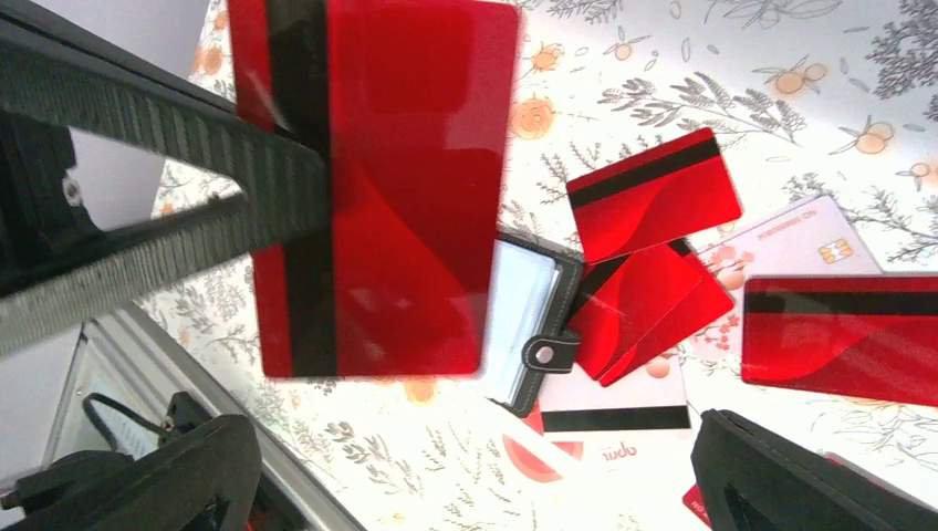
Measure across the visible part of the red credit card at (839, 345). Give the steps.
True size ≈ 5.5 cm
Edge pixels: (839, 278), (839, 394)
Size in pixels = 394 - 278 = 116 px
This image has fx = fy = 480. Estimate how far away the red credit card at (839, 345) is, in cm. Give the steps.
Distance = focal length · true size / size in pixels = 480 · 5.5 / 116 = 22.8 cm
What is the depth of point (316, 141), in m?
0.10
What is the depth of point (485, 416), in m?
0.32
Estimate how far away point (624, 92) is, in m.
0.28
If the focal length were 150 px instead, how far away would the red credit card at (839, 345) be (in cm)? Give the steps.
Distance = focal length · true size / size in pixels = 150 · 5.5 / 116 = 7.1 cm
